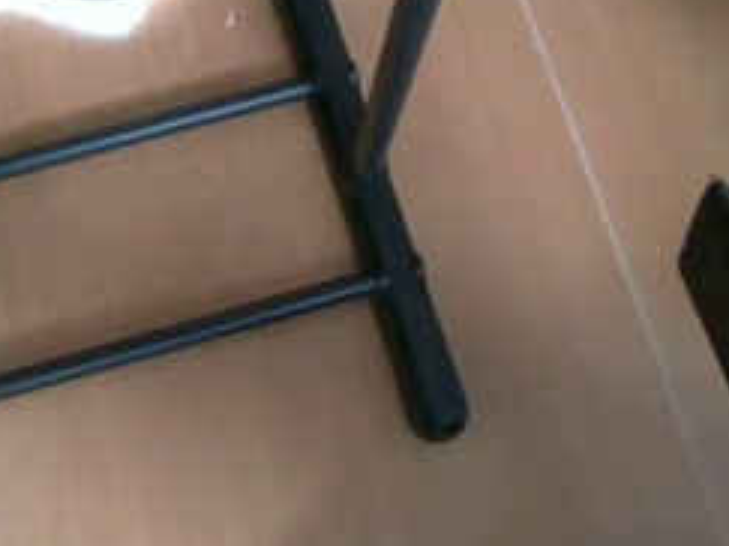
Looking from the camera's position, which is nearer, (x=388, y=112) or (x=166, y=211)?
(x=388, y=112)

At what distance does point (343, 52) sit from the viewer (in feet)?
2.543

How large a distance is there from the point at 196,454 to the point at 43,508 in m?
0.115

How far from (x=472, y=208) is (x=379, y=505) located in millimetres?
239

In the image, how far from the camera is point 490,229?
0.780 metres

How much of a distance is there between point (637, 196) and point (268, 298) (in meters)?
0.303

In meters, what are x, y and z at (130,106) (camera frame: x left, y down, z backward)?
(0.189, -0.135, -0.776)

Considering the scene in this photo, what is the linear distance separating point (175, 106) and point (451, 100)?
22.2 centimetres

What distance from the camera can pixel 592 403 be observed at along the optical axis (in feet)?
2.472

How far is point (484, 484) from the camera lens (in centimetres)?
72.8

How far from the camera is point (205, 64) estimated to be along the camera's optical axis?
791 mm

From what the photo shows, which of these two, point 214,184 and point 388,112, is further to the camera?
point 214,184

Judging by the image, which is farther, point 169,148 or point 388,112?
point 169,148

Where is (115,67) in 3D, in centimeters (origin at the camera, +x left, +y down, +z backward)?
(20.3, -16.8, -78.3)

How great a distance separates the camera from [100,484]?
0.697m

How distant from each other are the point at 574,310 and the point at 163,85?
0.368m

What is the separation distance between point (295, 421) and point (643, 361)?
10.47 inches

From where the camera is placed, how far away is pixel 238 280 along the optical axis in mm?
745

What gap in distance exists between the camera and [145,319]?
73.0cm

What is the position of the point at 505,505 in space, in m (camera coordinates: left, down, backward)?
(-0.099, 0.167, -0.726)

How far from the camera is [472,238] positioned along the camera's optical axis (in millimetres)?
777
